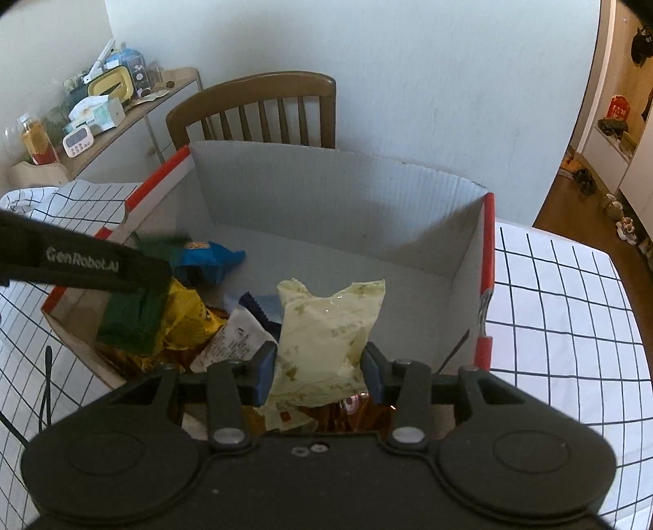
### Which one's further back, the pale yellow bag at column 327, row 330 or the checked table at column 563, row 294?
The checked table.

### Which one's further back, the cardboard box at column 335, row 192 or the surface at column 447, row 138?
The surface at column 447, row 138.

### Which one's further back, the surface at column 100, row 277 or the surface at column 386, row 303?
The surface at column 386, row 303.

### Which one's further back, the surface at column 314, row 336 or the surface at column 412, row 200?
The surface at column 412, row 200.

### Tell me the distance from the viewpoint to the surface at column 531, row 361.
Approximately 217 millimeters.

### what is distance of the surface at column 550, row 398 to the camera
Approximately 193 millimeters.

